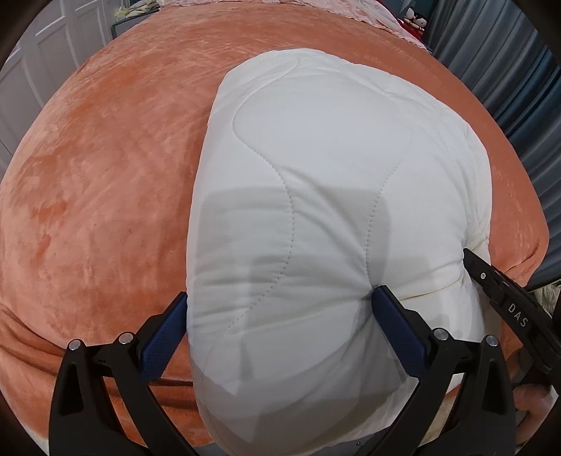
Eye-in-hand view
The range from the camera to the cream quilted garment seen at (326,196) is 9.6 cm.
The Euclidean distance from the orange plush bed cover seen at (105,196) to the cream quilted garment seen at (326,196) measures 20.0 cm.
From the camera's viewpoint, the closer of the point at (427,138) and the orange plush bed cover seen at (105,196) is the point at (427,138).
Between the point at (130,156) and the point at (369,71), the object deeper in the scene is the point at (130,156).
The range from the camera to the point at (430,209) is 9.8 cm.
